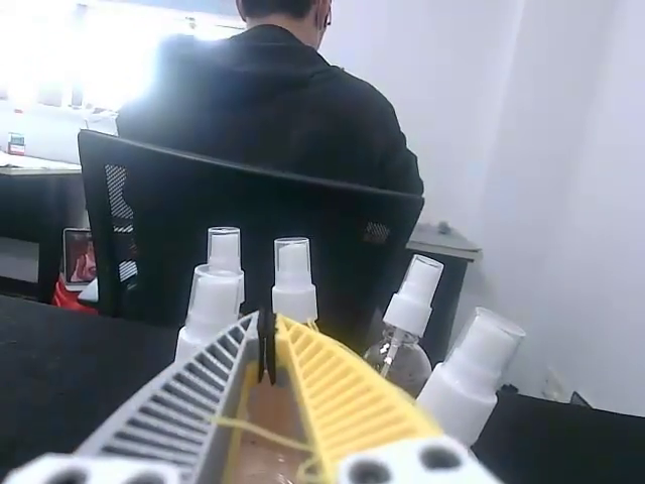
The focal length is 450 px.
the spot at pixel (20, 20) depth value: 231 cm
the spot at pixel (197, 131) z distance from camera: 62 cm
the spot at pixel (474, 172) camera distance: 175 cm
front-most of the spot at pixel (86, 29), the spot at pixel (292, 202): the spot at pixel (292, 202)
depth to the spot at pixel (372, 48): 175 cm
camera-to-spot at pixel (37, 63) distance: 233 cm
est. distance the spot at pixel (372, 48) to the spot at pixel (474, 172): 61 cm
